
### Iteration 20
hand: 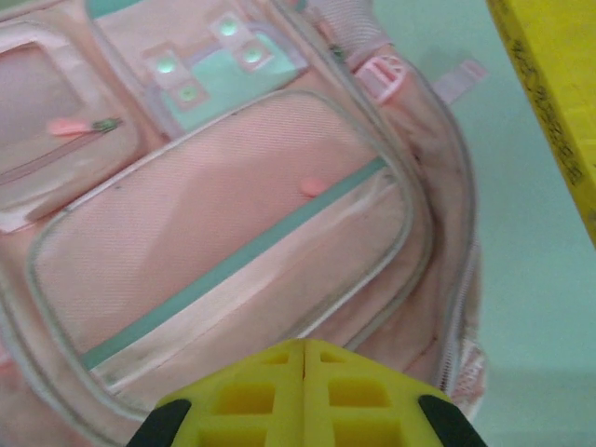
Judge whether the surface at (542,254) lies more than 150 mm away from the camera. yep
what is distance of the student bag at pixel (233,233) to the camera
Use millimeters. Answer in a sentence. The depth of the student bag at pixel (233,233) is 218 mm.
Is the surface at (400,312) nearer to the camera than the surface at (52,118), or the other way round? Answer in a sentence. Of the surface at (52,118) and the surface at (400,312), nearest the camera position is the surface at (400,312).

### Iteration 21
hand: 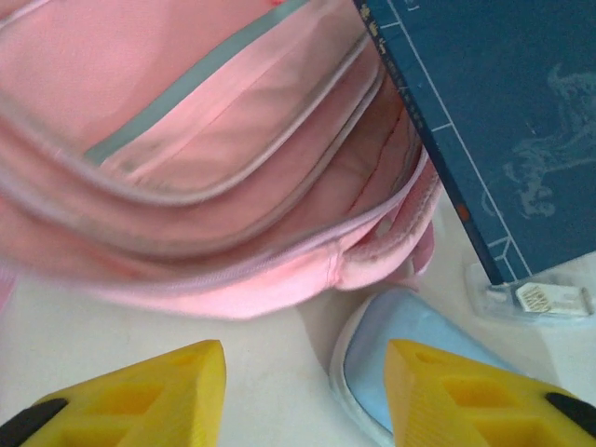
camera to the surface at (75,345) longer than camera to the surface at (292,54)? nope

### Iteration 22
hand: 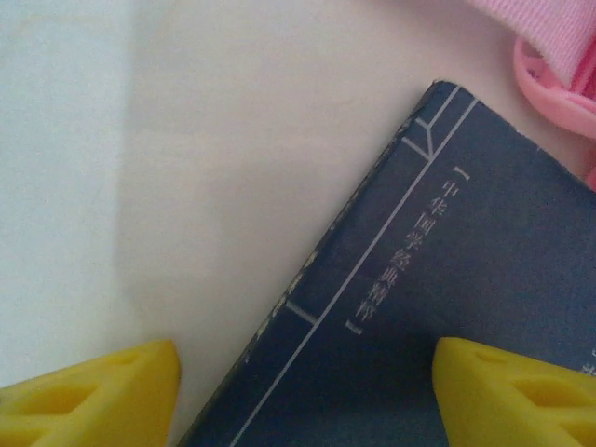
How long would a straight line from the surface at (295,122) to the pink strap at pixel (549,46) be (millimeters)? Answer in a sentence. The estimated distance from the pink strap at pixel (549,46) to the surface at (295,122) is 66 mm.
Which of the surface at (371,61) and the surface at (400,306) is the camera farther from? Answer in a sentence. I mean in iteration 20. Comparing the surface at (371,61) with the surface at (400,306), the object at greater depth is the surface at (371,61).

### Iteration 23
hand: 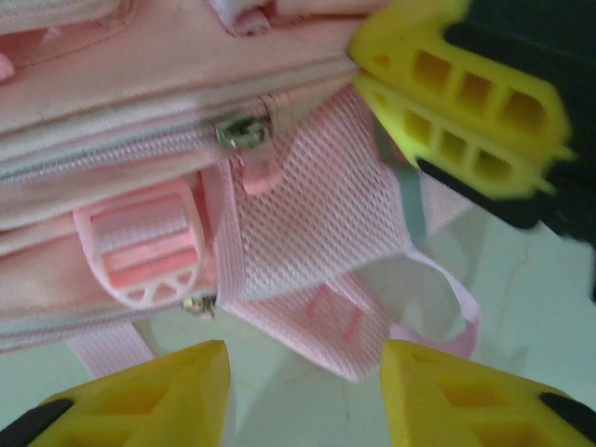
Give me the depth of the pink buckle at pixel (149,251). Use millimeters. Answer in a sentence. The photo places the pink buckle at pixel (149,251) at a depth of 102 mm.
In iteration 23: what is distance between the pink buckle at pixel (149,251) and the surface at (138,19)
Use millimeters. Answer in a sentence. The straight-line distance between the pink buckle at pixel (149,251) and the surface at (138,19) is 64 mm.

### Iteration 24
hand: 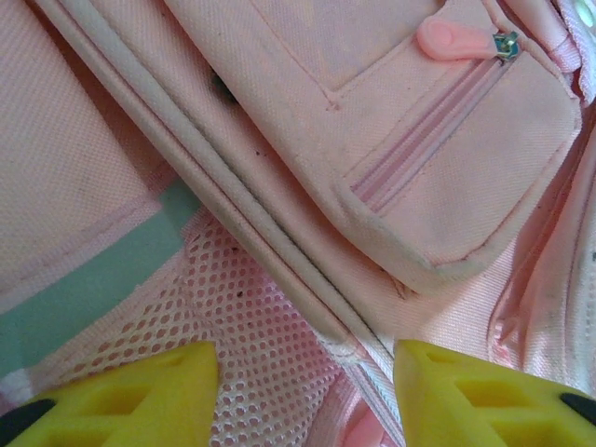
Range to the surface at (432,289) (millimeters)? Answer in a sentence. The estimated depth of the surface at (432,289) from the camera is 100 mm.
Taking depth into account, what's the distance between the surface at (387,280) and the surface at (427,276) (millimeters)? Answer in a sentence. The segment joining the surface at (387,280) and the surface at (427,276) has a length of 10 mm.
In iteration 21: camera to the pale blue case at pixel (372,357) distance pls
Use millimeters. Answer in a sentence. The estimated depth of the pale blue case at pixel (372,357) from the camera is 202 mm.
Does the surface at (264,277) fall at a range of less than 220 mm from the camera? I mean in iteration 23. yep
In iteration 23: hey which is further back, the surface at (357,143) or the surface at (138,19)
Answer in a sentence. Measured from the camera, the farther of the surface at (357,143) and the surface at (138,19) is the surface at (357,143).
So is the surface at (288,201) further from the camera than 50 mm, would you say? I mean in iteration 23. yep
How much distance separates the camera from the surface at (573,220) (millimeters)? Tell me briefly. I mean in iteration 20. The depth of the surface at (573,220) is 303 mm.
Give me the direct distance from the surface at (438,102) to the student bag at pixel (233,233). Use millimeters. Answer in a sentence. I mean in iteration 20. The 3D distance between the surface at (438,102) and the student bag at pixel (233,233) comes to 180 mm.
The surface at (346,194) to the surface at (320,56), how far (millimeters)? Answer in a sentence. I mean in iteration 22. The vector from the surface at (346,194) to the surface at (320,56) has a length of 35 mm.
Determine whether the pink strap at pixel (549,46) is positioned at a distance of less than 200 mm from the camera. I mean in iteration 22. yep
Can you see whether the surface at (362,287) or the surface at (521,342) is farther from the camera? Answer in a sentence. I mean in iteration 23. Between the surface at (362,287) and the surface at (521,342), the object deeper in the scene is the surface at (521,342).
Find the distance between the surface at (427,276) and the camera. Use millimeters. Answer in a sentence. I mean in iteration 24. The distance between the lens and the surface at (427,276) is 97 mm.
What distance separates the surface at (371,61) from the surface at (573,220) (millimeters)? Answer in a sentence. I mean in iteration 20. The distance of the surface at (371,61) from the surface at (573,220) is about 214 mm.
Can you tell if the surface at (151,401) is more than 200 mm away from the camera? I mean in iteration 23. nope
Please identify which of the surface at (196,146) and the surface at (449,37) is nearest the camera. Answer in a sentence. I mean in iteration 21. Between the surface at (196,146) and the surface at (449,37), the lens is nearest to the surface at (449,37).
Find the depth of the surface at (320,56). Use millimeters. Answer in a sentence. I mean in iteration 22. From the lens, the surface at (320,56) is about 91 mm away.
